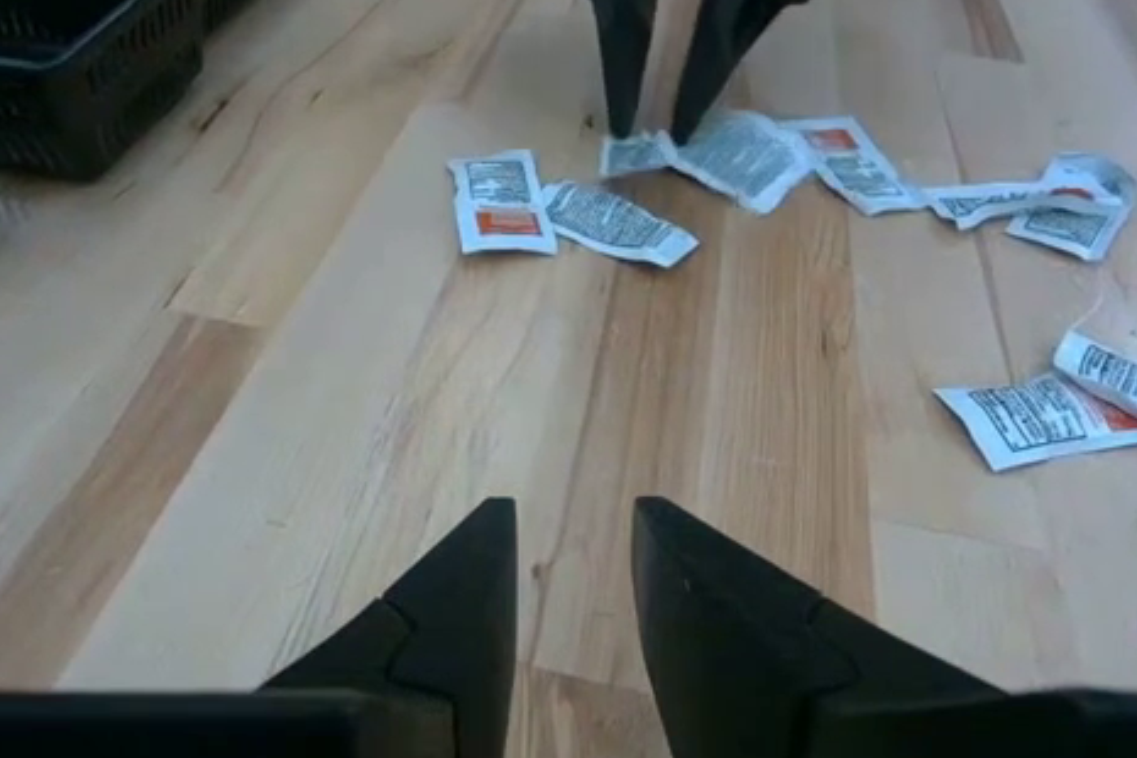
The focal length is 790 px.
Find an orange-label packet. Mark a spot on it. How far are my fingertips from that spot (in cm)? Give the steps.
Where the fingertips would meet: at (579, 540), depth ≈ 11.0 cm
Orange-label packet: at (497, 196), depth ≈ 29.2 cm
Forward = object depth - fingertip depth = 29.2 - 11.0 = 18.2 cm
Right of the fingertips ≈ -1.3 cm
Down from the fingertips ≈ -9.4 cm
Straight-line distance = √(forward² + right² + down²) = √(18.2² + (-1.3)² + (-9.4)²) = 20.5 cm
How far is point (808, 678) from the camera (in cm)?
6.0
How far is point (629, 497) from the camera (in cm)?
20.8
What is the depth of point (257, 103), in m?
0.337
